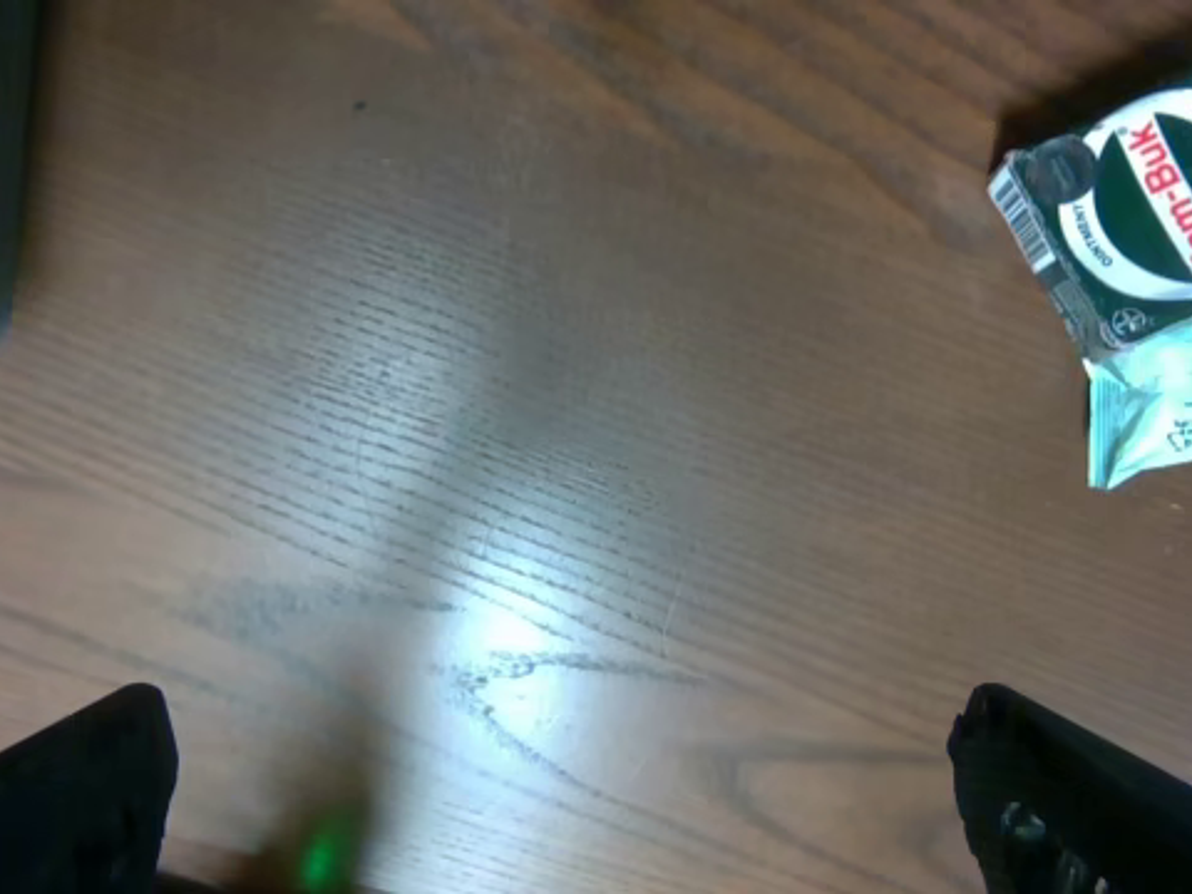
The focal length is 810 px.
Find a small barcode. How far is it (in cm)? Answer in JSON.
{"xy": [1009, 197], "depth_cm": 23.0}
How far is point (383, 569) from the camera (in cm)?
30.3
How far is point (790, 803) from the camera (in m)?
0.34
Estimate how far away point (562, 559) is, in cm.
29.9
